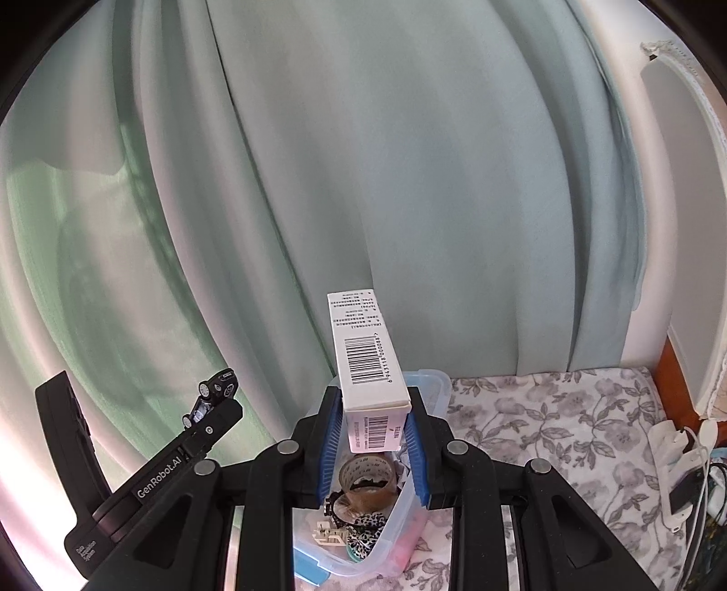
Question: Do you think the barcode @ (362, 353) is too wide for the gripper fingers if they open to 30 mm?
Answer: no

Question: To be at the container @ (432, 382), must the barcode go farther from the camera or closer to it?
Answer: farther

